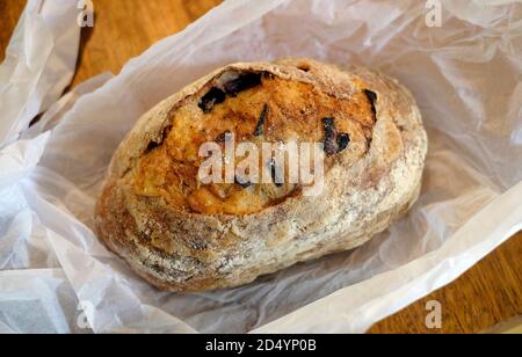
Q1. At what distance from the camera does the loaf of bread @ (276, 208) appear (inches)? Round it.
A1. 25 in

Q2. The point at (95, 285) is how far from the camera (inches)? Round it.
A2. 26 in

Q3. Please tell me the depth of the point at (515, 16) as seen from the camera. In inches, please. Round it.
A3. 27 in

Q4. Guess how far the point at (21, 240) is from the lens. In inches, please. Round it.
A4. 27 in

